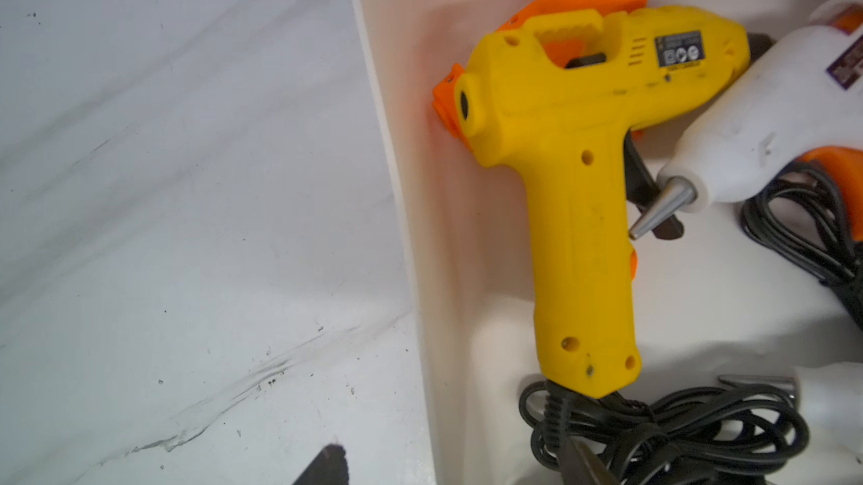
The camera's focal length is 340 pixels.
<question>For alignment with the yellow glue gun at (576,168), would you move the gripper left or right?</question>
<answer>right</answer>
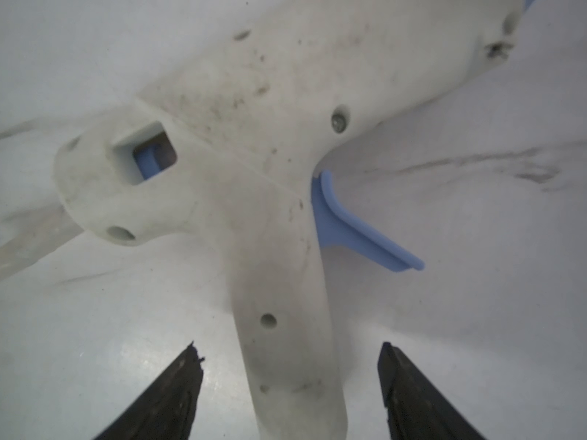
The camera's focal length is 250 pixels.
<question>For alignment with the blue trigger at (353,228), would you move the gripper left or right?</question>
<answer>right</answer>
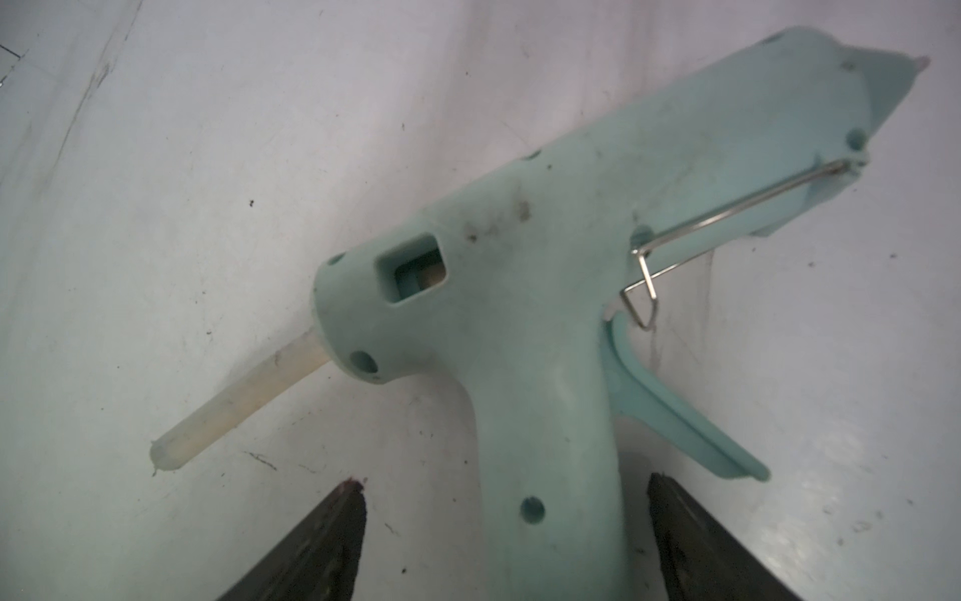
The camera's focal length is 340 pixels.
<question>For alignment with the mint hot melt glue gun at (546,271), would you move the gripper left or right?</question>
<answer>right</answer>
